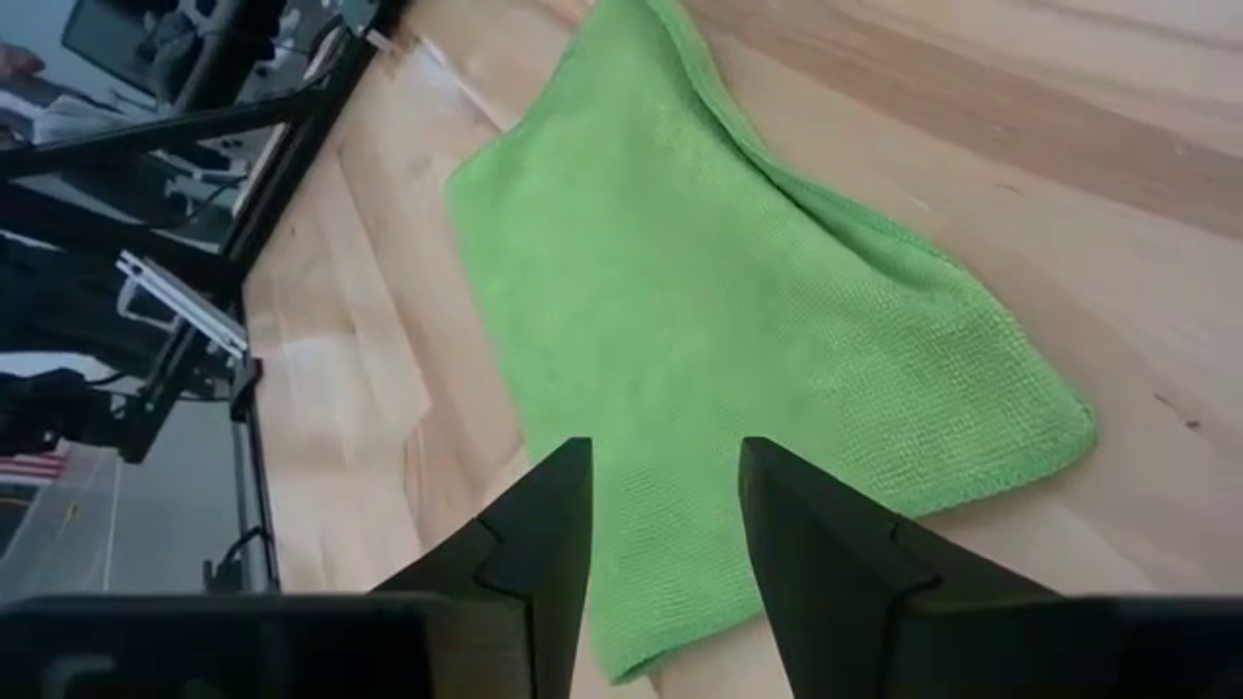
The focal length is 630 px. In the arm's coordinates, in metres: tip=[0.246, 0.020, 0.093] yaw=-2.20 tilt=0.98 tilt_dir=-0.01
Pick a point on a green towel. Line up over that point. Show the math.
Green towel: at (719, 309)
Spot straight below the gripper: (902, 525)
Error right in the picture: about -0.056 m
Error up in the picture: about 0.089 m
Picture right, in the arm's axes = (cos(yaw), sin(yaw)) = (cos(-2.20), sin(-2.20)) = (-0.589, -0.808)
Picture up, in the arm's axes = (-sin(yaw), cos(yaw)) = (0.808, -0.589)
Move = error right * picture right + error up * picture up = -0.056 * (-0.589, -0.808) + 0.089 * (0.808, -0.589) = (0.105, -0.007) m
New position = tip + move = (0.246, 0.020) + (0.105, -0.007) = (0.351, 0.013) m
Length of the move = sqrt(0.105^2 + (-0.007)^2) = 0.105 m
Lined up before moving (within 0.02 m)? 0.105 >= 0.02, so no
